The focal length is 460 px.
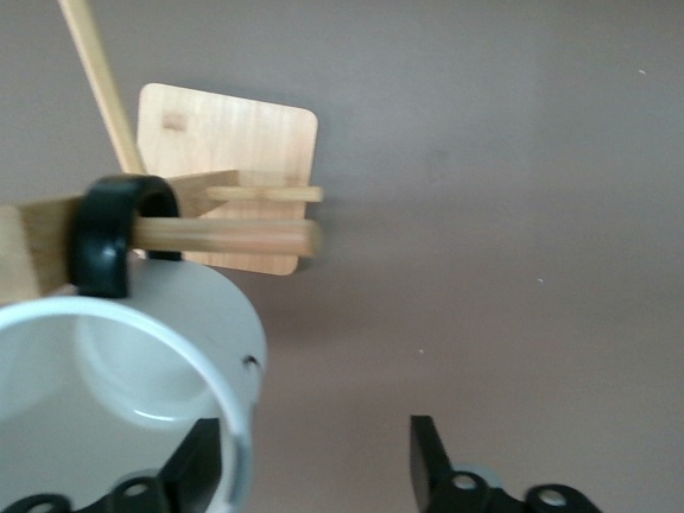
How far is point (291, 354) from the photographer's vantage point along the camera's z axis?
0.480m

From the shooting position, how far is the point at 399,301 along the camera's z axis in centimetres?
47.5

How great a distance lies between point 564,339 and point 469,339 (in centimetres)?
10.6

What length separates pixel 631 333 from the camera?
1.635 ft

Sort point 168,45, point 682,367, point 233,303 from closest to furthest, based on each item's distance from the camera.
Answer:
point 233,303
point 168,45
point 682,367

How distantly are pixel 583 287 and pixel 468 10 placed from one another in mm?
302

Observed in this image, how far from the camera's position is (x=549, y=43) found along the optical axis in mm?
431

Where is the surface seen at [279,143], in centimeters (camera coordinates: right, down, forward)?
(-5.8, -10.5, 42.9)

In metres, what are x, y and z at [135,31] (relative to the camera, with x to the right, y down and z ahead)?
(-0.183, -0.199, 0.409)

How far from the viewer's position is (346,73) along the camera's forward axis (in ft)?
1.399

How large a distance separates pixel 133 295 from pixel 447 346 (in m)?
0.396

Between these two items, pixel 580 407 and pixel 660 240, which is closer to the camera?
pixel 660 240

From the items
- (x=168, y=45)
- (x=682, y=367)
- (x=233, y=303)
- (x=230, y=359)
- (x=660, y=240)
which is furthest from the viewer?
(x=682, y=367)

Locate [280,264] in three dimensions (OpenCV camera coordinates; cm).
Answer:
(-6.0, 0.8, 45.2)

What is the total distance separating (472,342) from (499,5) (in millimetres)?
330

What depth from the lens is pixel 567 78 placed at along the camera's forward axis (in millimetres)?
439

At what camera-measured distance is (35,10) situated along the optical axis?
40.1 cm

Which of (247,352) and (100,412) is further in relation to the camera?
(100,412)

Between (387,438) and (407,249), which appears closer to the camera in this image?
(407,249)

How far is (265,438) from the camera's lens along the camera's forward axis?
1.631 ft

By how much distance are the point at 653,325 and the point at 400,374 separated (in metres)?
0.285

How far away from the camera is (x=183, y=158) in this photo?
16.77 inches

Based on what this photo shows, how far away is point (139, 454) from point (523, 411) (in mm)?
438
